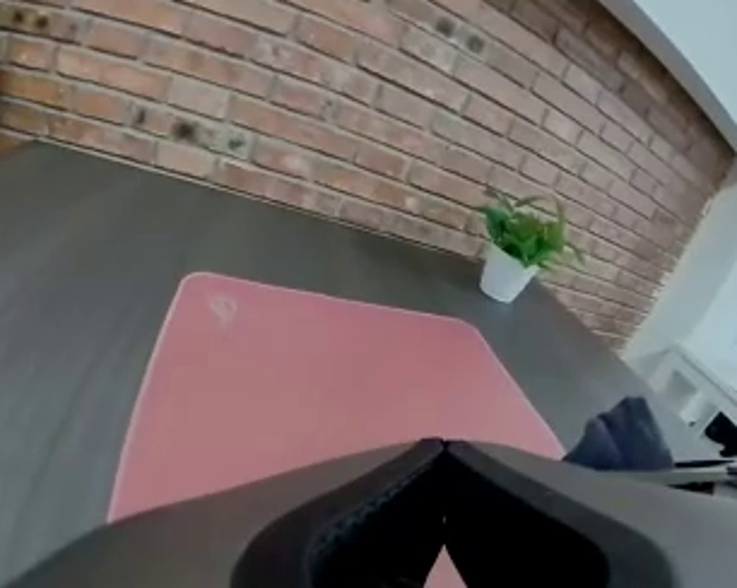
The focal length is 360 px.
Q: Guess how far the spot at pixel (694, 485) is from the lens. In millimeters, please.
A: 140 millimeters
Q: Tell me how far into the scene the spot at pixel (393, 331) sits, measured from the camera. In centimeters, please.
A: 46.5 centimeters
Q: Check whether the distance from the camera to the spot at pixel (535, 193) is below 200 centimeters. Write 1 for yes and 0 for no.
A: 1
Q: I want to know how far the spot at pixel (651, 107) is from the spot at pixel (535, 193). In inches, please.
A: 17.1 inches
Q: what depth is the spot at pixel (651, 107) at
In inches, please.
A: 28.0 inches
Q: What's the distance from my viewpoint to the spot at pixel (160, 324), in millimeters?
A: 335 millimeters
